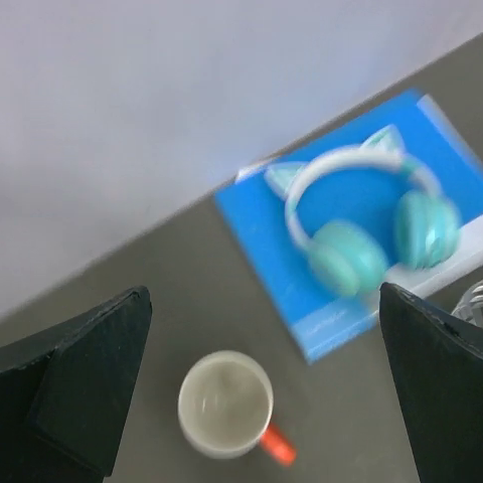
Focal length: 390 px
(1) Should you shift left or right to be lined up with the cup at (225, 403)? Use a full sentence.
Solution: Relative to my fingers, the cup at (225, 403) is on my left.
(2) how far left or right do the fingers have to go to be in line with the handle at (274, 443)
Measure in inches. Use a full sentence.
Solution: In the left-right direction, the handle at (274, 443) is displaced from the claw by 0.5in right.
(3) How far apart are the jaw tips and the blue book at (409, 123)? Measure in inches. Use a full sentence.
Solution: The separation between the fingertips and the blue book at (409, 123) measures 17.7in.
